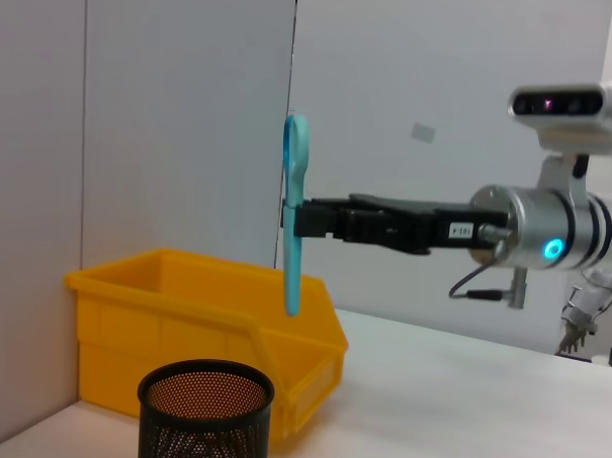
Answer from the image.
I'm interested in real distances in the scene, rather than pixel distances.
From pixel (223, 61) to pixel (88, 313) it is 330 millimeters.
As for pixel (324, 100) and pixel (116, 32), the farther away is pixel (324, 100).
Pixel (88, 313) sits 528 millimeters from the camera.
The scene depth at pixel (223, 61) is 704 millimeters.
The distance between the lens and pixel (117, 247) is 585 millimeters.
Comparing how far pixel (579, 307) and pixel (223, 438) are from the camera, the nearer is pixel (223, 438).
